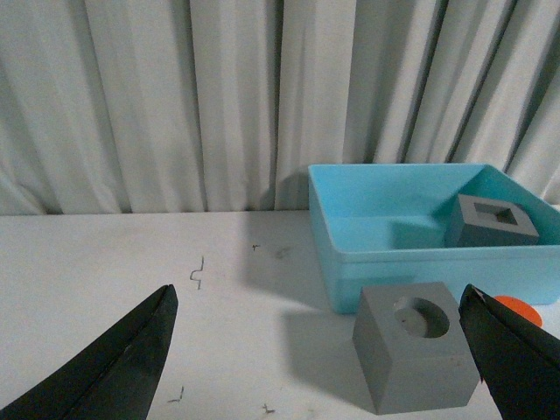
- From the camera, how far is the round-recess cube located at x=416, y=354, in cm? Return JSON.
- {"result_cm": 28.5}
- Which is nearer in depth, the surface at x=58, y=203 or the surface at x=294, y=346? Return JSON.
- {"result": "surface at x=294, y=346"}
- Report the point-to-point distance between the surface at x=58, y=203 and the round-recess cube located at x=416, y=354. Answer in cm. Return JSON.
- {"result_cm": 61.3}
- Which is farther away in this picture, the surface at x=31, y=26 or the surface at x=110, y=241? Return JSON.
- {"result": "surface at x=110, y=241"}
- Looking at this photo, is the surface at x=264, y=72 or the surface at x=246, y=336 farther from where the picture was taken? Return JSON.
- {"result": "surface at x=264, y=72"}
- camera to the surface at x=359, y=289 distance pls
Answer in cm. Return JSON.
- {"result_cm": 40.2}
